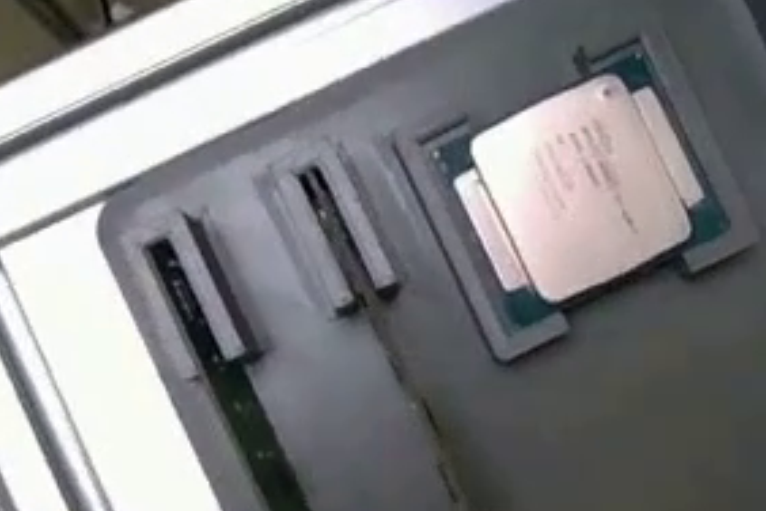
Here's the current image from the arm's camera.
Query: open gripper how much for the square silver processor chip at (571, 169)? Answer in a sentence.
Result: My estimate is 4.3 centimetres.
